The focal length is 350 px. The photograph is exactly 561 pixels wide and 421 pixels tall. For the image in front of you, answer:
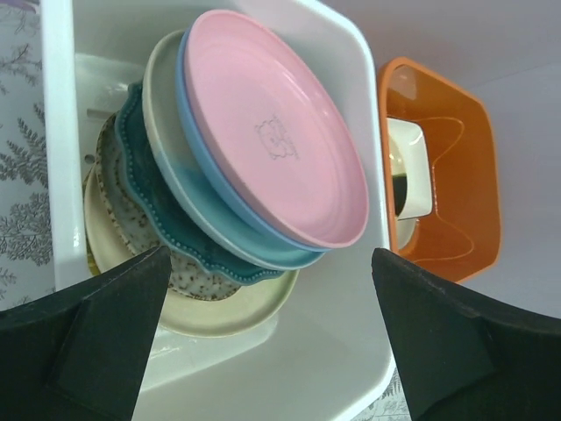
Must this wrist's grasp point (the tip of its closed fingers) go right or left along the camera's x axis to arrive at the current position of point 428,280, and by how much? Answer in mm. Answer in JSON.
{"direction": "right", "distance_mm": 48}

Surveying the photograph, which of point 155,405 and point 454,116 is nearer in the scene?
point 155,405

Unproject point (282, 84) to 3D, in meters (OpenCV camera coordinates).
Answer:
(0.008, -0.110, 0.291)

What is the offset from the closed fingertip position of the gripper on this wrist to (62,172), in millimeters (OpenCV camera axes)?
(-94, -37, 4)

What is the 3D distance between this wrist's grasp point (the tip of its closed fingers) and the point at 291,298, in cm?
27.3

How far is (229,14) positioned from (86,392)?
0.249m

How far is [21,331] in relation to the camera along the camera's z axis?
6.3cm

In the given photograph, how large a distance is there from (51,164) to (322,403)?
26.4 centimetres

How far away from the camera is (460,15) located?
0.416 m

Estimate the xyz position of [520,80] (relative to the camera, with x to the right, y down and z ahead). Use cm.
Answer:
(43.4, -23.5, 59.8)

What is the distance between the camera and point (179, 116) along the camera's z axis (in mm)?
218

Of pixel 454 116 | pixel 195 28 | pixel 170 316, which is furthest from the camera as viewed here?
pixel 454 116

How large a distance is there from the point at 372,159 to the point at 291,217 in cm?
12.9

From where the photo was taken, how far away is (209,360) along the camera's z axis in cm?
35.8

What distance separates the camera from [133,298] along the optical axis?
4.39 inches

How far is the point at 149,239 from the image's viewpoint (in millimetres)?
266

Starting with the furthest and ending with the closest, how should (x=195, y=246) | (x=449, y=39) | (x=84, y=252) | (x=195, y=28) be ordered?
1. (x=449, y=39)
2. (x=195, y=246)
3. (x=195, y=28)
4. (x=84, y=252)

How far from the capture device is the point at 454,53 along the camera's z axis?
51.2 cm

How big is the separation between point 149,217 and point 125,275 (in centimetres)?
12.5

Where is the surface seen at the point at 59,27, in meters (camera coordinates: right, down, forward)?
(-0.098, -0.085, 0.156)

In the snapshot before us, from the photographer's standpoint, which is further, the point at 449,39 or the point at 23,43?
the point at 449,39

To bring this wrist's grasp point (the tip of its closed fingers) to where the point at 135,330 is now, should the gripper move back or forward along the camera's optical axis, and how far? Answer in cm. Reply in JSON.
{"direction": "back", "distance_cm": 3.6}

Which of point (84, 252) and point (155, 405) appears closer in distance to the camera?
point (84, 252)

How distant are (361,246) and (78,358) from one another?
29.4 centimetres

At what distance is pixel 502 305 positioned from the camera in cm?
8.6

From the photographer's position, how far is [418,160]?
1.795ft

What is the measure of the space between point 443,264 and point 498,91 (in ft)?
1.110
